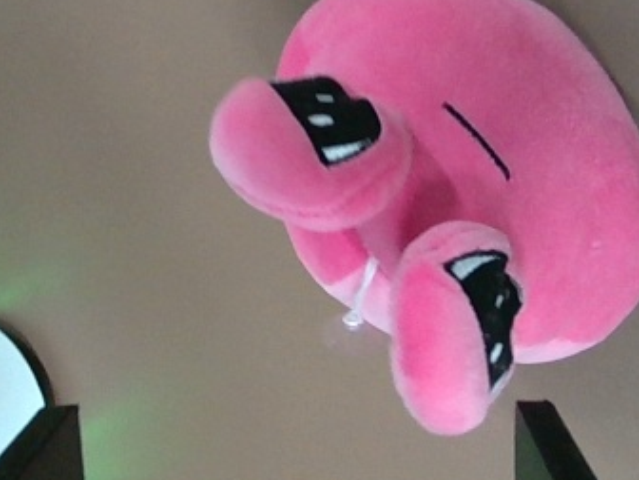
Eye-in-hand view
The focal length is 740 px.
I'm curious how wide the pink toy is. Roughly is fine. Reply in plain English.
Answer:
I'd estimate 0.14 metres.
Looking at this photo, what's the depth of the pink toy? Roughly is fine. Reply in plain English.
Answer:
The pink toy sits about 0.25 metres away.
